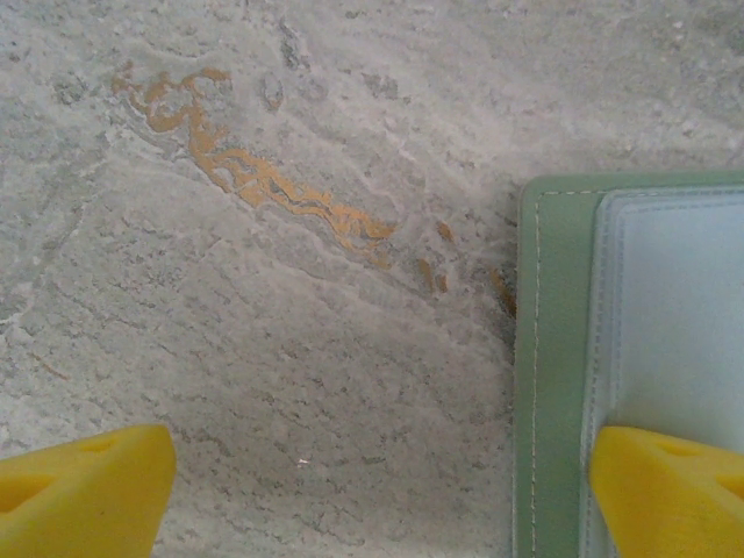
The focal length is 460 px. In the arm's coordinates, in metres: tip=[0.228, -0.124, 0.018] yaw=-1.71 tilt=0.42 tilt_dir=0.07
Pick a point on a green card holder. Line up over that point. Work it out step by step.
Green card holder: at (557, 350)
Going straight down, the gripper lands at: (387, 437)
Error right in the image ≈ 0.034 m
Error up in the image ≈ 0.021 m
Image right, in the arm's axes = (cos(yaw), sin(yaw)) = (cos(-1.71), sin(-1.71)) = (-0.139, -0.990)
Image up, in the arm's axes = (-sin(yaw), cos(yaw)) = (0.990, -0.139)
Move = error right × image right + error up × image up = 0.034 × (-0.139, -0.990) + 0.021 × (0.990, -0.139) = (0.016, -0.037) m
Goal = tip + move = (0.228, -0.124) + (0.016, -0.037) = (0.244, -0.161) m
Distance to move = √(0.016² + (-0.037)²) = 0.040 m
Lined up already (within 0.02 m)? 0.040 ≥ 0.02, so no
